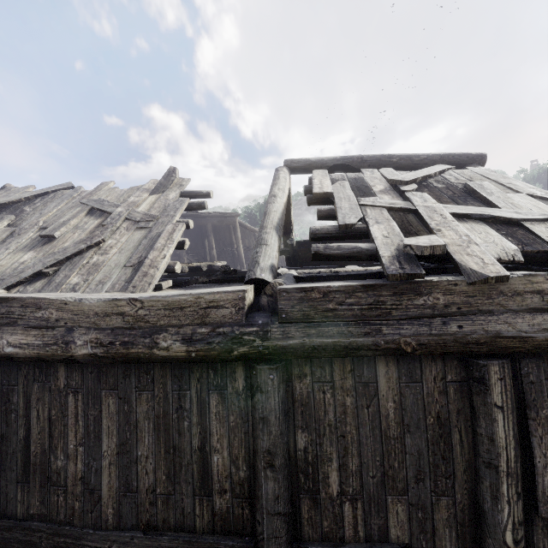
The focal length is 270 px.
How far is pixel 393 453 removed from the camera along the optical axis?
301cm

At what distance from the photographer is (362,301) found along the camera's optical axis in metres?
3.03

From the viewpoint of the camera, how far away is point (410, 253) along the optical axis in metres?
3.20

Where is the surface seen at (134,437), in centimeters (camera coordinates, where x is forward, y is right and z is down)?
(341, -174, 203)

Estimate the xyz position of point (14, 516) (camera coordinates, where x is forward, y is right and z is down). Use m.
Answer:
(3.57, -3.39, 3.17)

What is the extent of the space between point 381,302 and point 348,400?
3.81 feet

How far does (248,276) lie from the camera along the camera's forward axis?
3727mm

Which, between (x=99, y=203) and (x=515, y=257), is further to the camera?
(x=99, y=203)

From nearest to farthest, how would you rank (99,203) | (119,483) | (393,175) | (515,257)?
(515,257)
(119,483)
(393,175)
(99,203)

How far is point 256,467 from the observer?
312 centimetres

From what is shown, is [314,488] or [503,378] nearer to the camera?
[503,378]

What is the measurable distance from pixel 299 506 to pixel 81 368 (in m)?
3.13

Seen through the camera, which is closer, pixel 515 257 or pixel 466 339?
pixel 466 339

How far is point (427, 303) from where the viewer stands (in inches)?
116

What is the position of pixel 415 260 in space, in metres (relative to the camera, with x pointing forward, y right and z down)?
(3.07, 1.59, -0.15)

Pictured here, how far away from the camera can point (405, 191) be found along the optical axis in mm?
4914

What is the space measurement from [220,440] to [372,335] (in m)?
2.17

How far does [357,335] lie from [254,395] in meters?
1.36

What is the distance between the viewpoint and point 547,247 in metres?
3.20

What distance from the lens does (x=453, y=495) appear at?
2.96 m

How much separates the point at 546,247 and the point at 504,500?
278 cm

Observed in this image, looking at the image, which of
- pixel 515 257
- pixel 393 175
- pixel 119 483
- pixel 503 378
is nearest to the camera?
pixel 503 378

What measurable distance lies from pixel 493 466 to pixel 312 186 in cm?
489
